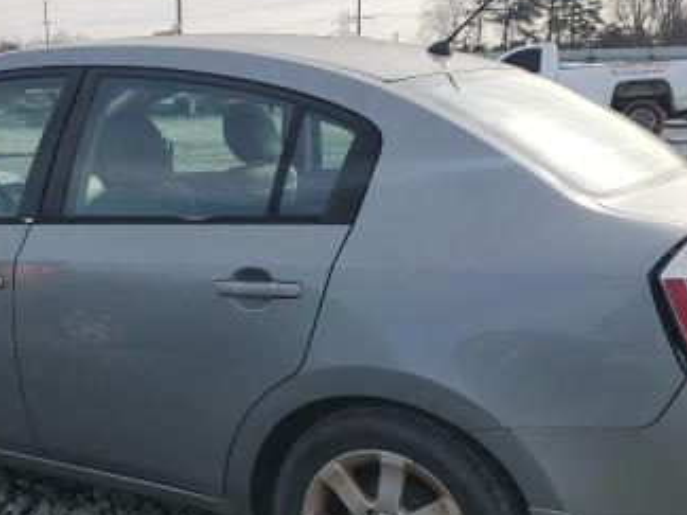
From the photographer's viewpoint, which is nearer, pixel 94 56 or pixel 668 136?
pixel 94 56

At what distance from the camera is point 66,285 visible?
10.5ft

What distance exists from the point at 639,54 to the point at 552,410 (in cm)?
6214

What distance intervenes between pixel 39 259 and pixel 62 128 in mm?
430

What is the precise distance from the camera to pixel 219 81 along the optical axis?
10.6 feet

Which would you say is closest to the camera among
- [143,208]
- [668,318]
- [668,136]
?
[668,318]

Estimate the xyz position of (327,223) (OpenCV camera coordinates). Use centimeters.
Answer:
(-4, -9, 290)

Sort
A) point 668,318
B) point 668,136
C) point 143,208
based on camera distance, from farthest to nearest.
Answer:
point 668,136 → point 143,208 → point 668,318

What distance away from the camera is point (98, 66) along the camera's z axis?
3.41 m

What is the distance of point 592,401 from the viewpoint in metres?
2.57

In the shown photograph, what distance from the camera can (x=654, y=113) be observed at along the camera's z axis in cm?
2424

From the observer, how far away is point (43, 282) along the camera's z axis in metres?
3.23

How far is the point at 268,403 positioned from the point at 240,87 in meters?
0.92

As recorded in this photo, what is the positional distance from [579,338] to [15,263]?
1706 mm

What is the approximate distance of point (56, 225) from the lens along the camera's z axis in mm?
3285

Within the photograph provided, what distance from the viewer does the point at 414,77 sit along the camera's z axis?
320cm

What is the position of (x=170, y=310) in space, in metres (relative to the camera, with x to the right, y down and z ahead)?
(-0.48, 0.15, 3.03)

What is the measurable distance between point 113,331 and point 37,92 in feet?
2.90

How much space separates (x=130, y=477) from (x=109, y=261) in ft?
2.19

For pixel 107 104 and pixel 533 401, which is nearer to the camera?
pixel 533 401

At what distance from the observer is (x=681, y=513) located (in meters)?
2.58

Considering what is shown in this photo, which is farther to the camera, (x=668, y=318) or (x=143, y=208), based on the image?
(x=143, y=208)

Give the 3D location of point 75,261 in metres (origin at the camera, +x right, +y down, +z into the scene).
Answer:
(-0.79, 0.01, 3.20)
